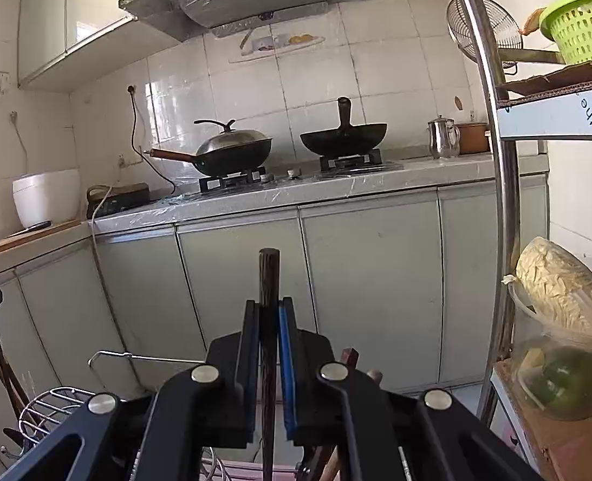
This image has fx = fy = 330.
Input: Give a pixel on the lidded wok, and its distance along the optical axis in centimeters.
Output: <231, 150>, 112.8 centimeters
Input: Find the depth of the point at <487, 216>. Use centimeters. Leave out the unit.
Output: 84.1
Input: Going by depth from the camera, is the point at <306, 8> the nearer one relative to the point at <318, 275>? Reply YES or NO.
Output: NO.
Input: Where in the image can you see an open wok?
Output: <342, 136>
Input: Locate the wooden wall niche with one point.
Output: Not in frame.
